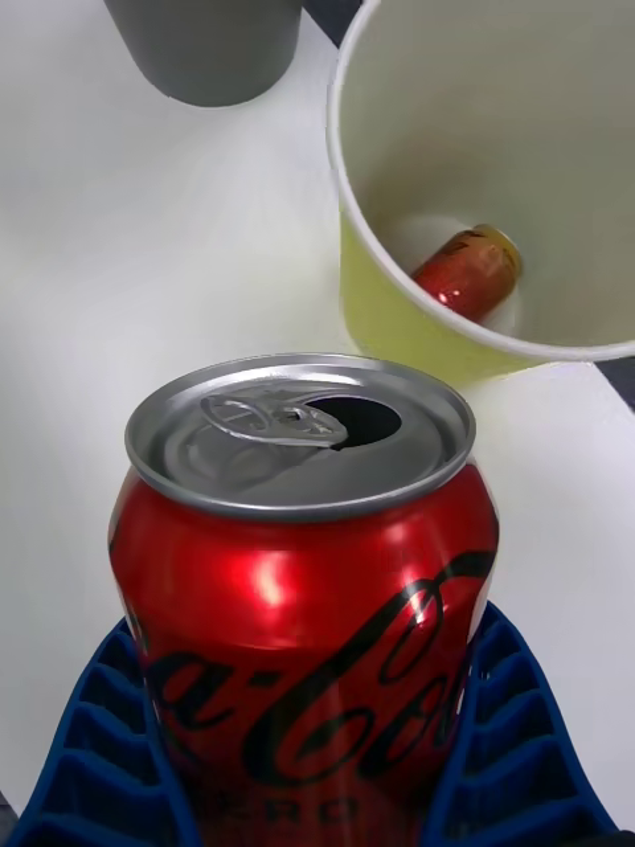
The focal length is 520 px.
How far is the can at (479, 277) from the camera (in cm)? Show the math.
Real span ≈ 6.3 cm
Edge pixels: (446, 244), (502, 300)
Span in pixels = √((502 - 446)² + (300 - 244)²) = 79 px
Depth = focal length × real span / span in pixels = 520 × 6.3 / 79 = 41.5 cm
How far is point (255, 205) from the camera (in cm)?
45.8
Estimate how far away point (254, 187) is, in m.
0.460
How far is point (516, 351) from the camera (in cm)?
21.3
